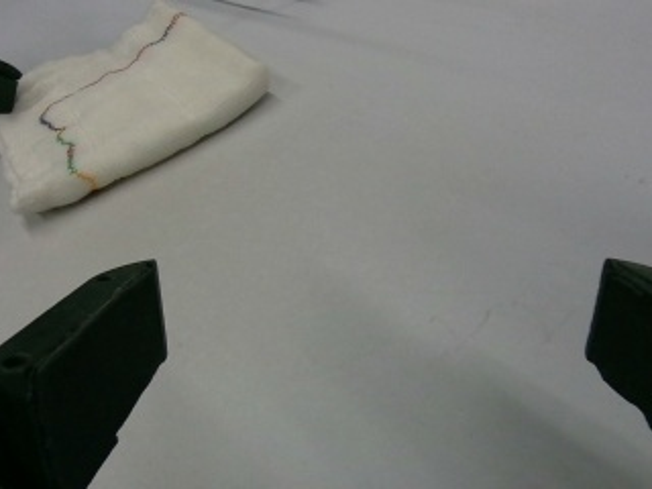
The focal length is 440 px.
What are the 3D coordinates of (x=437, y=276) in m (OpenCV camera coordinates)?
(0.039, 0.011, 0.153)

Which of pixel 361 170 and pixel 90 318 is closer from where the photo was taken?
pixel 90 318

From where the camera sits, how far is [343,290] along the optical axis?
0.520 feet

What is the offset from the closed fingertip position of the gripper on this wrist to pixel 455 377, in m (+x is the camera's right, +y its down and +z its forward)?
(0.028, 0.033, 0.018)

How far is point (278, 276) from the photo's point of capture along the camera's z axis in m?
0.169

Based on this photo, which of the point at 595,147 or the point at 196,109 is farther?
the point at 196,109

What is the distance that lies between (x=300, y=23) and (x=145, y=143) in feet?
0.464

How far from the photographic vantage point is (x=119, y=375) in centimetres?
7.5

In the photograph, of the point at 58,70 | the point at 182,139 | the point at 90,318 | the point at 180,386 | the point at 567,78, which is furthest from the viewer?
the point at 58,70

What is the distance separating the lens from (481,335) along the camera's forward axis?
13.7 centimetres

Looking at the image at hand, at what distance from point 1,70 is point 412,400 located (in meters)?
0.301

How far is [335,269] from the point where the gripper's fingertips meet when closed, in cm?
5.3

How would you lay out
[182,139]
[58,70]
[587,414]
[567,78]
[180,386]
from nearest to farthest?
[587,414] < [180,386] < [567,78] < [182,139] < [58,70]

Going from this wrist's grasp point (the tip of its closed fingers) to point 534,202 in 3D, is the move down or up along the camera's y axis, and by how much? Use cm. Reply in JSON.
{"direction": "up", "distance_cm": 2.2}

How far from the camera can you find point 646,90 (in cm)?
18.6

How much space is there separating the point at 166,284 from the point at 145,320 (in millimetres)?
100

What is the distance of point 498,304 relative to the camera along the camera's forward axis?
14.2 cm

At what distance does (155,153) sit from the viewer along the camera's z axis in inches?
8.85

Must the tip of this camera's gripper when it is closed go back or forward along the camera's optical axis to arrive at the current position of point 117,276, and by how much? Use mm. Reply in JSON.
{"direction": "back", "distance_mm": 28}

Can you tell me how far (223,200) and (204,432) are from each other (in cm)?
10.2

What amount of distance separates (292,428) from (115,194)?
15.5 centimetres

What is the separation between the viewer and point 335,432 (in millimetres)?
129

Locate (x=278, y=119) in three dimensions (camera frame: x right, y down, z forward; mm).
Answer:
(-25, -65, 232)

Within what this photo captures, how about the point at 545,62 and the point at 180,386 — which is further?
the point at 545,62

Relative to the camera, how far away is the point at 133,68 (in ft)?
0.881

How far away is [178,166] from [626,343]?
0.671 feet

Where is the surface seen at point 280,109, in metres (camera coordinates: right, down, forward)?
(-0.025, -0.073, 0.238)
